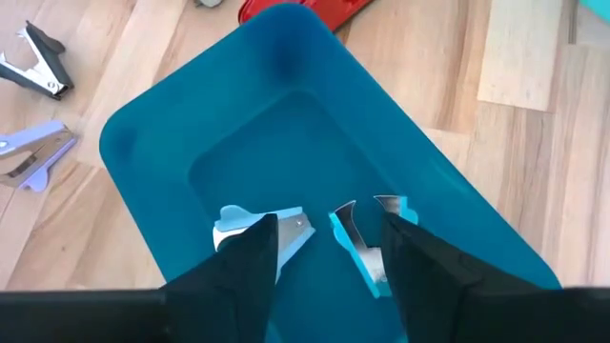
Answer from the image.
1. Which side of the gripper jaws is the teal tray at pixel 270,130 on in the image, right or left?
left
2. which way do i move the gripper sideways to line up with the light teal staple remover at pixel 365,253?
right
3. vertically in the picture, does the light teal staple remover at pixel 365,253 go down or up to reach the teal tray at pixel 270,130?
up
